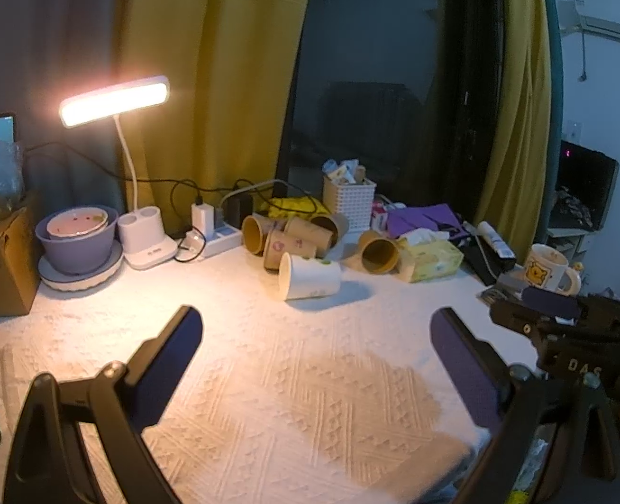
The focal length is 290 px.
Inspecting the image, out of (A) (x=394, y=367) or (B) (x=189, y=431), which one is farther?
(A) (x=394, y=367)

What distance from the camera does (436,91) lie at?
3.424 feet

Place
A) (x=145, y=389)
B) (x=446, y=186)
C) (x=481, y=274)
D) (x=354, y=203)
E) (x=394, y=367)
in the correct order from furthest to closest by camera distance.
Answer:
(x=446, y=186), (x=354, y=203), (x=481, y=274), (x=394, y=367), (x=145, y=389)

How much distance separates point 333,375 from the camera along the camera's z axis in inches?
12.56

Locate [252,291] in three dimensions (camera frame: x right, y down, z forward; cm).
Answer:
(-9.1, 6.2, 45.0)

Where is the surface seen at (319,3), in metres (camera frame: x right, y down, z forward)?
(0.025, -0.722, 0.616)

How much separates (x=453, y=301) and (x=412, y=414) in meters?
0.249

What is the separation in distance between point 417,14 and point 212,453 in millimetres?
1387

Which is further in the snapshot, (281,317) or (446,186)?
(446,186)

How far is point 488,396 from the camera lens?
0.068 m

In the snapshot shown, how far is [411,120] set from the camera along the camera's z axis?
1035 mm

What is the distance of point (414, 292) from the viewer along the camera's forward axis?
0.479 m

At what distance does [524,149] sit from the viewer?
0.878 metres

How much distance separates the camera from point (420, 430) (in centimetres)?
24.9

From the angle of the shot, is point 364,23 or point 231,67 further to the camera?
point 364,23

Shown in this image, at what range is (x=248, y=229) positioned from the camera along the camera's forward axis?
0.560 m

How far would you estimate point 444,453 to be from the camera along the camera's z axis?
0.219 m

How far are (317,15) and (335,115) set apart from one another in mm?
326

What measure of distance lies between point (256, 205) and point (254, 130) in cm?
16.9

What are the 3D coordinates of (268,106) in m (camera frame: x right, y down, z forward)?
(-0.082, -0.283, 0.516)

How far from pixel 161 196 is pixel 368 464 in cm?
54.6

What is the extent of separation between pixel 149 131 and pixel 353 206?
18.08 inches

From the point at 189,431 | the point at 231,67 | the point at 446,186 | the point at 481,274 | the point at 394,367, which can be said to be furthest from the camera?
the point at 446,186
